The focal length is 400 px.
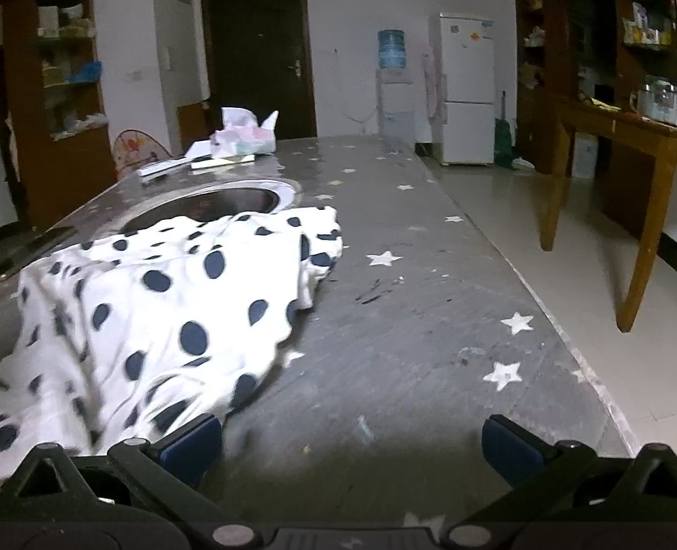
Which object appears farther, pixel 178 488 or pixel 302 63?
pixel 302 63

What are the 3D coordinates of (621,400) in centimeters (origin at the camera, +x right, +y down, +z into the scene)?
(89.1, 36.8, 99.2)

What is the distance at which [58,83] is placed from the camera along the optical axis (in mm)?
2287

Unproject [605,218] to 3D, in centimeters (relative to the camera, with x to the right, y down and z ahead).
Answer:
(184.4, -44.7, 235.5)

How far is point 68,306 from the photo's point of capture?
9.34 inches

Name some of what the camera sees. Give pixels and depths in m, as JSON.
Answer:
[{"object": "wooden side table", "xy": [666, 162], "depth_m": 0.934}]

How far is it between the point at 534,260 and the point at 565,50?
2419 mm

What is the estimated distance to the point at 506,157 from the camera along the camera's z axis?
362.7cm

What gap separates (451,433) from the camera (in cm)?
18.1

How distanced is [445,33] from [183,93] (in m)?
2.373

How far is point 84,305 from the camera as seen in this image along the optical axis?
0.785 ft

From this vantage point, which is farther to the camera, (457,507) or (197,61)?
(197,61)

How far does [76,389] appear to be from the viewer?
178mm

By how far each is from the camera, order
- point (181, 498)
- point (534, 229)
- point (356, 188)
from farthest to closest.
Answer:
point (534, 229)
point (356, 188)
point (181, 498)

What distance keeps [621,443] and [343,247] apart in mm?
292

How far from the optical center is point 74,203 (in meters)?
2.644

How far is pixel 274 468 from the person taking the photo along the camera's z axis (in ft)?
0.558

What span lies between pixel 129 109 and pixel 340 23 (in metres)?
2.124
